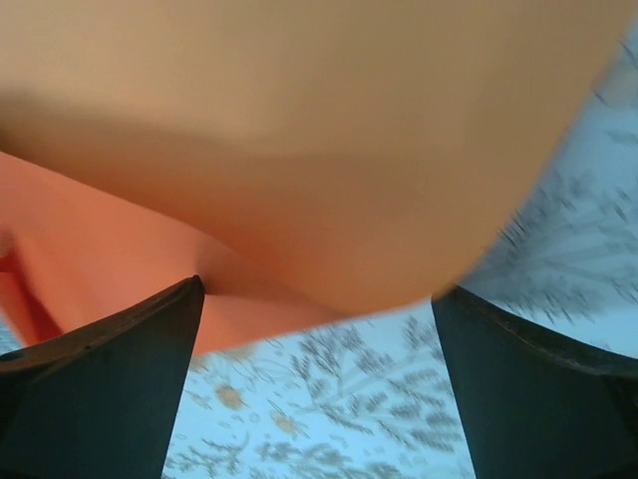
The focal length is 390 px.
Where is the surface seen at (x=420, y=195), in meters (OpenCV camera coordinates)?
(0.034, -0.015, 0.134)

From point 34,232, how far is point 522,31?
226 mm

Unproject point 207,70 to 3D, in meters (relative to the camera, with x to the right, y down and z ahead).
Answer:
(-0.042, -0.061, 0.143)

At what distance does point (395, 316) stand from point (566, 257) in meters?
0.067

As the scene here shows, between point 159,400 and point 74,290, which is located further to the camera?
point 74,290

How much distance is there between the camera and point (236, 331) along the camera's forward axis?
0.176 m

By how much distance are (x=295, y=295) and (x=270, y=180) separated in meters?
0.050

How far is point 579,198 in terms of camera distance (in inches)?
4.63

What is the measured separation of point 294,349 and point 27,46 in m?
0.182

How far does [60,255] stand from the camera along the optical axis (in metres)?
0.196

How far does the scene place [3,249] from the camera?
20.8 cm

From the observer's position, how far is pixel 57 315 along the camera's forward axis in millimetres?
218

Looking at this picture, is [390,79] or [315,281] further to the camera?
[315,281]

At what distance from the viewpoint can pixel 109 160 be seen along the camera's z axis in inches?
7.13

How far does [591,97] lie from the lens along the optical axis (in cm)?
10.5

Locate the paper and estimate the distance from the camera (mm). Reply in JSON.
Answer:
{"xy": [299, 150], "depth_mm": 143}

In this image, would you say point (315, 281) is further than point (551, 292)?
Yes

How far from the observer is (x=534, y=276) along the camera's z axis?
134mm
